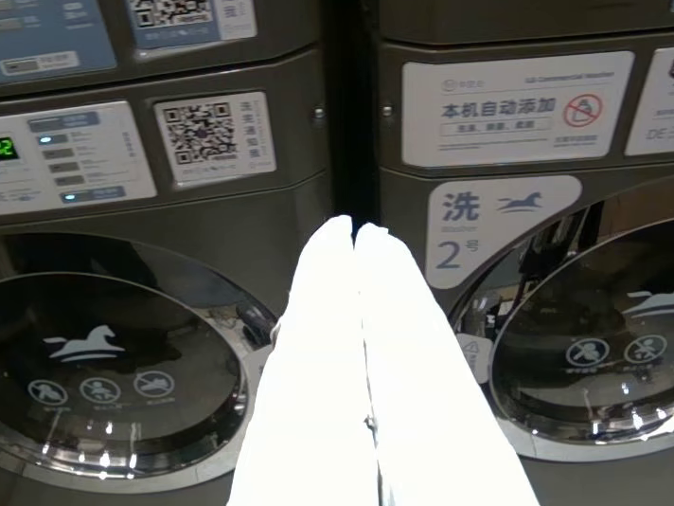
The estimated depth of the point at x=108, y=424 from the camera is thirty-five inches.
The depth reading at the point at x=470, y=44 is twenty-one inches.
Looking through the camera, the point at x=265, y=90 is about twenty-two inches away.
